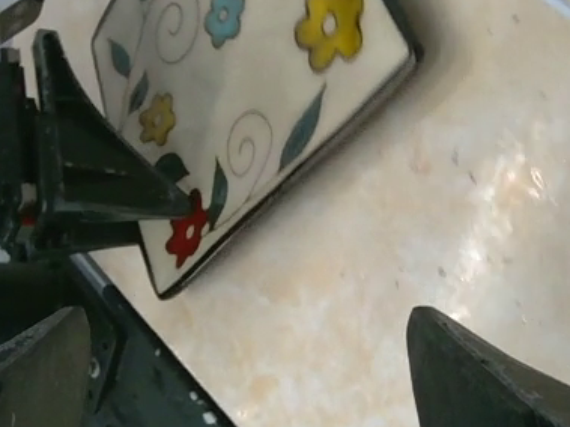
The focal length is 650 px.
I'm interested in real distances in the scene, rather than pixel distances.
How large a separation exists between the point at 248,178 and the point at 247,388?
0.111 m

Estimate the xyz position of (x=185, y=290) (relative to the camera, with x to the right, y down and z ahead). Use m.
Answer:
(-0.060, 0.047, 0.391)

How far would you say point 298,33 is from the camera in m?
0.315

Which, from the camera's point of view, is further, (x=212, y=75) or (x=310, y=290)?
(x=212, y=75)

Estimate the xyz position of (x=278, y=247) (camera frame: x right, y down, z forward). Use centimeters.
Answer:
(-0.3, 1.7, 33.3)

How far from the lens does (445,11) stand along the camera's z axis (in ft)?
0.887

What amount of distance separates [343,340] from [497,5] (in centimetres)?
15.5

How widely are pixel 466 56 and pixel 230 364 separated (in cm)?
20.0

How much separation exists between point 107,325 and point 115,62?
0.596 feet

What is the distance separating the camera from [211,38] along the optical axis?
37.0cm

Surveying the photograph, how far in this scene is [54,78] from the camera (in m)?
0.335

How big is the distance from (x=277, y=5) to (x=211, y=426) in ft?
0.753

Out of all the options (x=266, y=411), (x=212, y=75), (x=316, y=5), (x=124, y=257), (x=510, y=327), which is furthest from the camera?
(x=124, y=257)

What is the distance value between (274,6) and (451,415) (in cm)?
25.8

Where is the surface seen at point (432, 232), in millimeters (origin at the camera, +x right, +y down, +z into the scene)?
(60, 8, 267)

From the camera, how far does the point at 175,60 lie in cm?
39.6

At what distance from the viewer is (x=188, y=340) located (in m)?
0.384

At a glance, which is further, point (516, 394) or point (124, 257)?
point (124, 257)

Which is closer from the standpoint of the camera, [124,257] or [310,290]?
[310,290]

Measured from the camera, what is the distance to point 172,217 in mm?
367

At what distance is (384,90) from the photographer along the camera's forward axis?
275 mm

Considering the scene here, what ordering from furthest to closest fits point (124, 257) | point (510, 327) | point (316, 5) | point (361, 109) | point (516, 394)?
point (124, 257) → point (316, 5) → point (361, 109) → point (510, 327) → point (516, 394)

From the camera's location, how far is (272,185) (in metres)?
0.320
